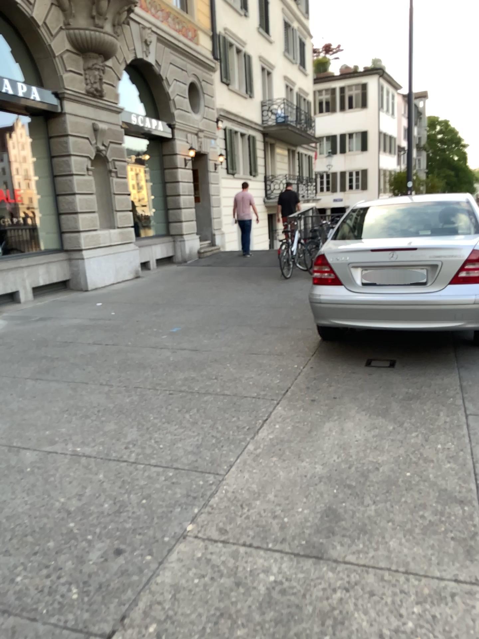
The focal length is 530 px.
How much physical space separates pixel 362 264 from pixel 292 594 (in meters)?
2.99

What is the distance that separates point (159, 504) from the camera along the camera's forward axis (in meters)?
2.57

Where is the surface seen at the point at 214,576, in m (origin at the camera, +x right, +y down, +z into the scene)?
(-0.10, 1.01, 2.06)

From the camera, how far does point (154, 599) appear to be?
1959mm

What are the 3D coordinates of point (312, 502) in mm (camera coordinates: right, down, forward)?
(341, 880, 2527)

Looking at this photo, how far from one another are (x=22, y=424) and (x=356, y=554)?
2.46 meters

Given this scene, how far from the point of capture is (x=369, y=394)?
3914 millimetres

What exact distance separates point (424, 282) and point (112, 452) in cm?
275

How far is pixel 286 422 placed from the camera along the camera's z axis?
3484mm

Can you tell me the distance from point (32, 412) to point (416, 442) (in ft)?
8.65

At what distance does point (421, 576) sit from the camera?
6.56ft

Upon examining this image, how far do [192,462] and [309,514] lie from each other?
0.81 meters

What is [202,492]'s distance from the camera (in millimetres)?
2660

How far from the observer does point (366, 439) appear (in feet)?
10.4

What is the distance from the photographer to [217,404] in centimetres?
383

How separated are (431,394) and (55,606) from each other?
9.40 ft

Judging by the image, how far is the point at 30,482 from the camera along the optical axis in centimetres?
285

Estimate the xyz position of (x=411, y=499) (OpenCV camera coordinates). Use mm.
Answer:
(813, 862, 2508)
